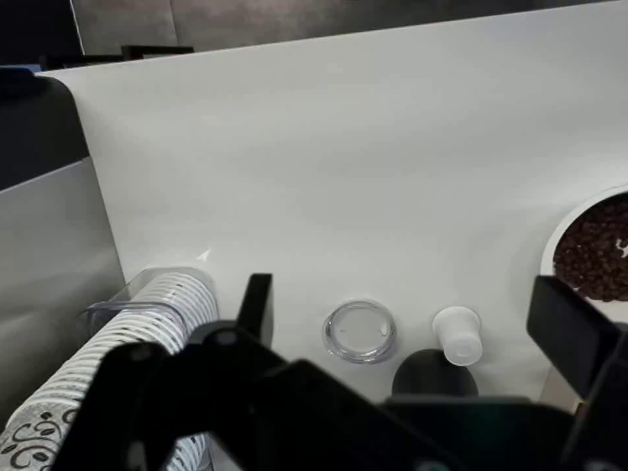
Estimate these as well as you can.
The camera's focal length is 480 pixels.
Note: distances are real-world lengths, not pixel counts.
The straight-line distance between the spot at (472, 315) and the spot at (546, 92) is 22.7 cm.
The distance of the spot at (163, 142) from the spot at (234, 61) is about 10.9 cm.
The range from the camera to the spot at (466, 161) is 45.7 cm.
